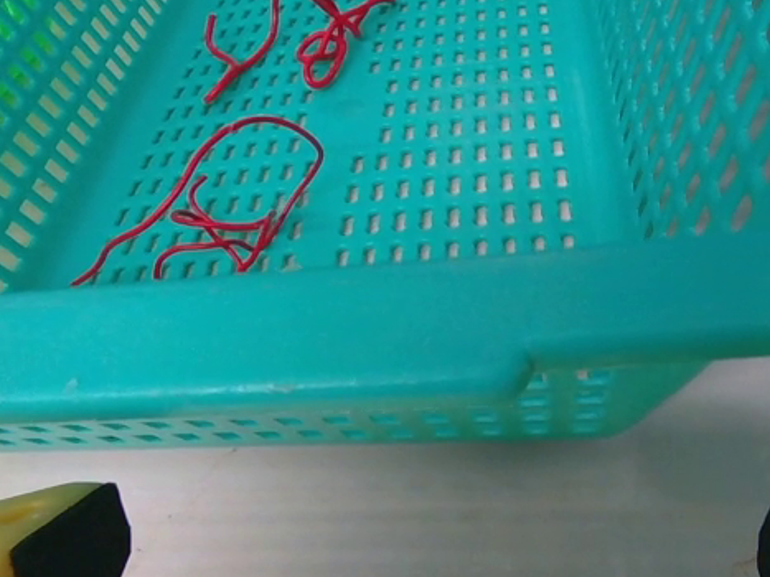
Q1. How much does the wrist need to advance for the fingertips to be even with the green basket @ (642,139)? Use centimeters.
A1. 11.8cm.

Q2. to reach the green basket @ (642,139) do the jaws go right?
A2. Yes.

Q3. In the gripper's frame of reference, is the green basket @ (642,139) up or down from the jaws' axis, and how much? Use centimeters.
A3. Up by 2.7cm.

